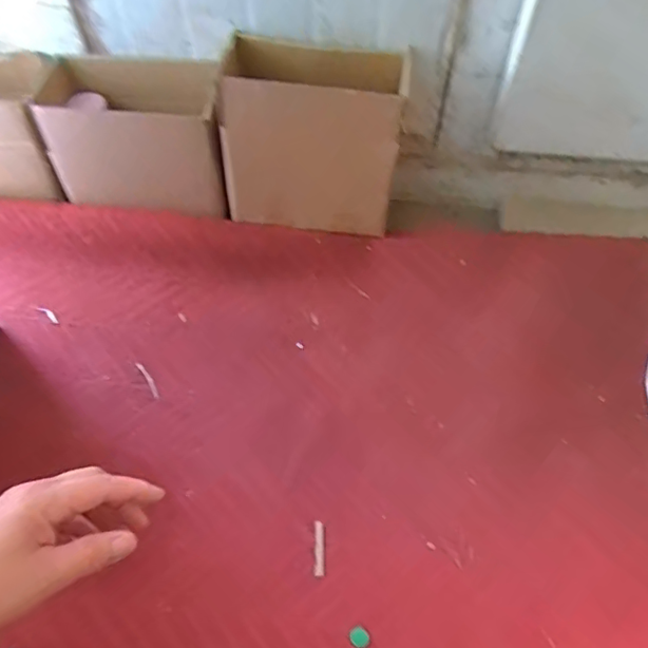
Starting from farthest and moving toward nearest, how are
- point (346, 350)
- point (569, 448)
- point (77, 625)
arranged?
1. point (346, 350)
2. point (569, 448)
3. point (77, 625)

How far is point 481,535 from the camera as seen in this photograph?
757 mm

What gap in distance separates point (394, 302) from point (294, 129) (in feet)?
1.028

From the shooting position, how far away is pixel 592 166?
3.308ft

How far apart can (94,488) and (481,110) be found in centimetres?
83.4

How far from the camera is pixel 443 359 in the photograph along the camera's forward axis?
920 millimetres

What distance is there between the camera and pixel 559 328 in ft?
3.044

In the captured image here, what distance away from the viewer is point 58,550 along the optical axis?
343mm

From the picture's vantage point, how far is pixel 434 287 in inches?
37.99

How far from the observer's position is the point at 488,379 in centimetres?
89.8

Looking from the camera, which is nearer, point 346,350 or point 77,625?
point 77,625

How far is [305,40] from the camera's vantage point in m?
0.876

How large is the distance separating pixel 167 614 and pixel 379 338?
1.591 ft

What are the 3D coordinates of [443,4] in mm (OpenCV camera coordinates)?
(175, -467, 857)

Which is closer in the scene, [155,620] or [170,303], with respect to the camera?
[155,620]

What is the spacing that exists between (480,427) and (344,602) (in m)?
0.311

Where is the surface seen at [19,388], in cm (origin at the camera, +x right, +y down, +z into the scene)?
(-44.8, 9.6, 86.3)

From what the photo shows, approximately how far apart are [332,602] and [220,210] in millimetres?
628

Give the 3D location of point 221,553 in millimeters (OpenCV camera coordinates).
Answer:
(-130, 291, 742)

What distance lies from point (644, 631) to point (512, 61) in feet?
2.535

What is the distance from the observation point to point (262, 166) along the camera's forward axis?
0.931m

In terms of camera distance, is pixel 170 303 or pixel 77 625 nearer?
pixel 77 625

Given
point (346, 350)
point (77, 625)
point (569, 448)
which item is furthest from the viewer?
point (346, 350)
